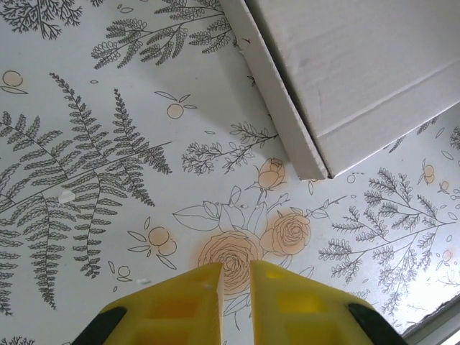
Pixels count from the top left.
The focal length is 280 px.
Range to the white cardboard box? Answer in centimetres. The z-distance from the camera to the white cardboard box is 14 centimetres.
